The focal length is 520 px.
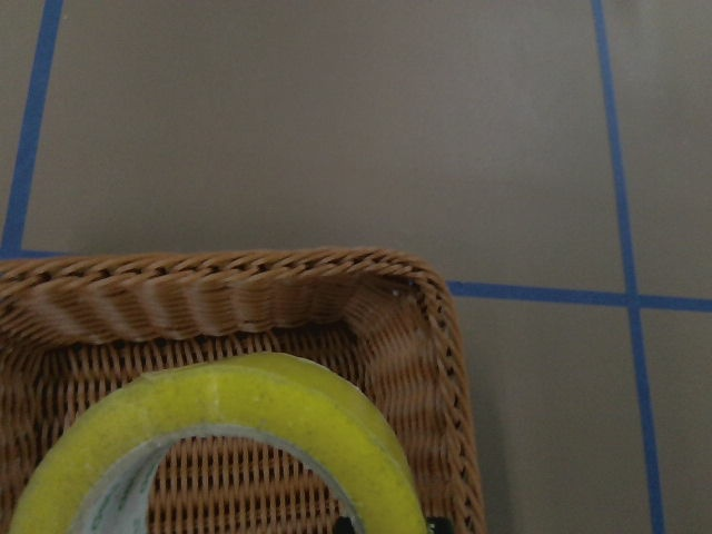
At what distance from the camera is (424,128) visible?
335mm

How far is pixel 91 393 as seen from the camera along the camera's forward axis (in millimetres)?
262

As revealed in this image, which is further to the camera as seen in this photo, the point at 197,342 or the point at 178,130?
the point at 178,130

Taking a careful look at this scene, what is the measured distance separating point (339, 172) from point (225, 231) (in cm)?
7.9

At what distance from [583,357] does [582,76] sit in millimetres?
196

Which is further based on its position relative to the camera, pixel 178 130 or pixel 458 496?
pixel 178 130

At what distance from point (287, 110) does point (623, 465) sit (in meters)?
0.31

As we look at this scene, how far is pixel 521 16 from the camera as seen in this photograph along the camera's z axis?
1.187ft

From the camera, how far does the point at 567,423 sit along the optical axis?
1.063 ft

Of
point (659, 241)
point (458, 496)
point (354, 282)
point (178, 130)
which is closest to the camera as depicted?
point (458, 496)

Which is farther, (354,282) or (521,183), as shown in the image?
(521,183)

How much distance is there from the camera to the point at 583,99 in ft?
1.19

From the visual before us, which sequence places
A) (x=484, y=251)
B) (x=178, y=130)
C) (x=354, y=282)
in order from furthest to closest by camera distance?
(x=484, y=251), (x=178, y=130), (x=354, y=282)

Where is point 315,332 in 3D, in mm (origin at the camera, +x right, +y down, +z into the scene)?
(-23, 36, 291)

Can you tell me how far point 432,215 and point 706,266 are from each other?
0.20 m

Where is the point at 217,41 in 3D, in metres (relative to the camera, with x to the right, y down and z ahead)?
(-0.085, -0.140, 0.318)

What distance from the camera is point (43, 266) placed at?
0.22 meters

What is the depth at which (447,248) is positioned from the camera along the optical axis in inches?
12.81

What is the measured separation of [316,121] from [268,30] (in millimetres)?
66

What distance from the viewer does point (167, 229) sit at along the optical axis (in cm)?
29.4

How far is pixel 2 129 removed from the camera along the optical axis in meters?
0.29

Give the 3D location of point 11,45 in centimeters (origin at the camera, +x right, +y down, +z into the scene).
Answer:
(-19.8, -12.9, 29.5)

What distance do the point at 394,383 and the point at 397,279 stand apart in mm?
58
